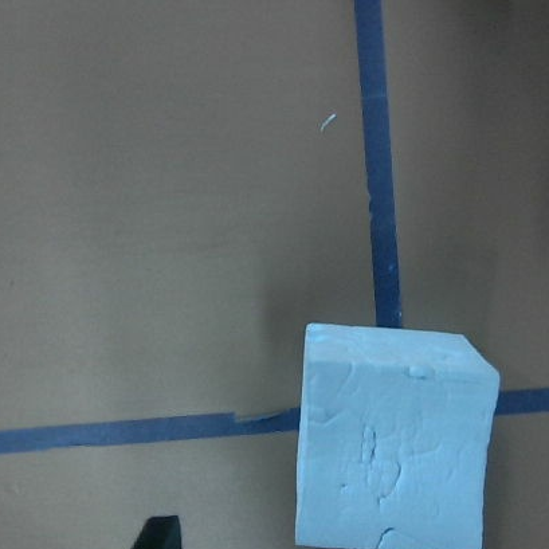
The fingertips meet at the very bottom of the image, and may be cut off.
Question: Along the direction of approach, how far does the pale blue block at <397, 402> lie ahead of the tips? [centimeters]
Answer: Approximately 3.0cm.

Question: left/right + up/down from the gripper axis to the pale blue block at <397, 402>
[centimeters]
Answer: Aligning the claw with the pale blue block at <397, 402> in the end effector's frame takes 1.1cm to the right and 2.4cm up.

